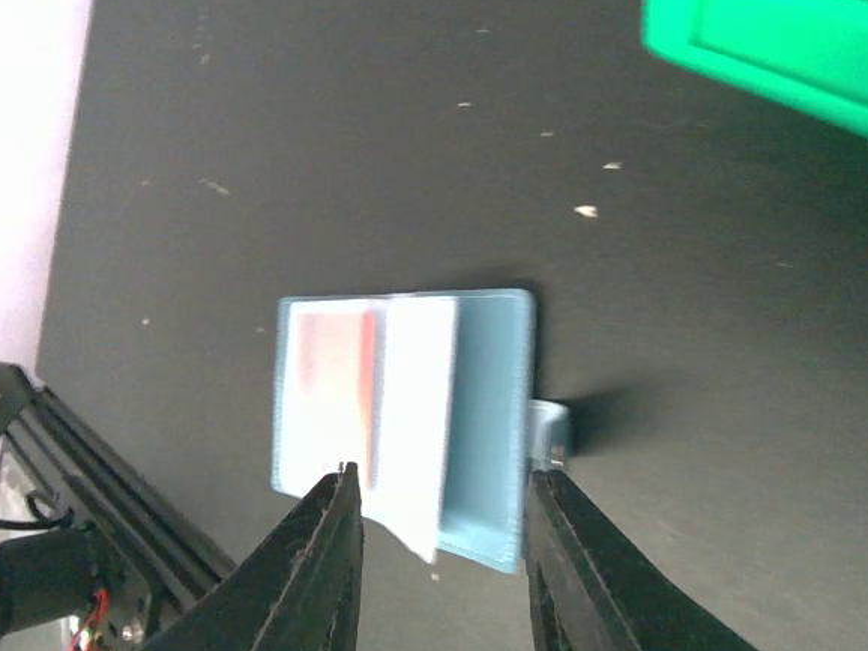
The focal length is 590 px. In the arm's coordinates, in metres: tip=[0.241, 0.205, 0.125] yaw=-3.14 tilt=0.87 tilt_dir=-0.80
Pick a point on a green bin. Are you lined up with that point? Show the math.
Green bin: at (790, 17)
Where the gripper would land if lowered straight down: (680, 438)
Gap right in the image ≈ 0.044 m
Gap up in the image ≈ 0.103 m
Image right, in the arm's axes = (cos(yaw), sin(yaw)) = (cos(-3.14), sin(-3.14)) = (-1.000, -0.002)
Image up, in the arm's axes = (-sin(yaw), cos(yaw)) = (0.002, -1.000)
Move = gap right · image right + gap up · image up = 0.044 · (-1.000, -0.002) + 0.103 · (0.002, -1.000) = (-0.044, -0.103) m
Target = tip + move = (0.241, 0.205) + (-0.044, -0.103) = (0.197, 0.102) m
Length of the move = √((-0.044)² + (-0.103)²) = 0.112 m
Lined up (within 0.02 m)? 0.112 ≥ 0.02, so no
